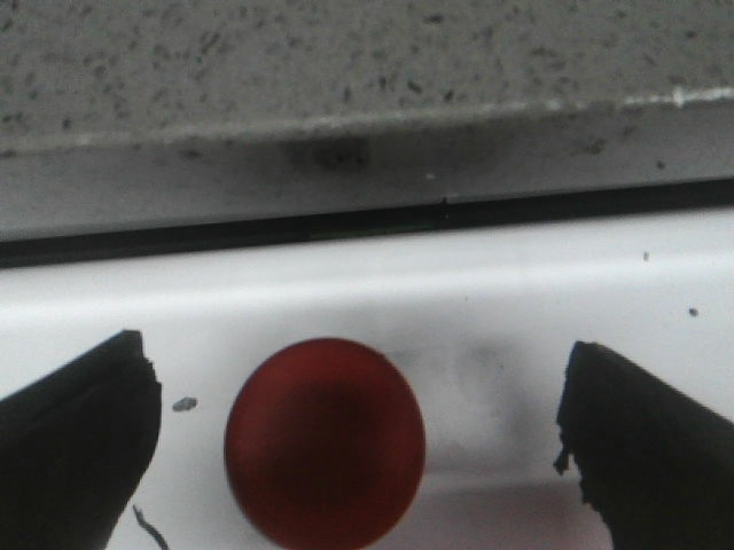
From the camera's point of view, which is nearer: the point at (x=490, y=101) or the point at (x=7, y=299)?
the point at (x=490, y=101)

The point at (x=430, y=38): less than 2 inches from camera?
no

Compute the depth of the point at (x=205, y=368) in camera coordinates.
approximately 7.4 inches

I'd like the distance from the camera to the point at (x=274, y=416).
approximately 4.3 inches

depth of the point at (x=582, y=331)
approximately 7.4 inches

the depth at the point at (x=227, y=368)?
approximately 7.4 inches

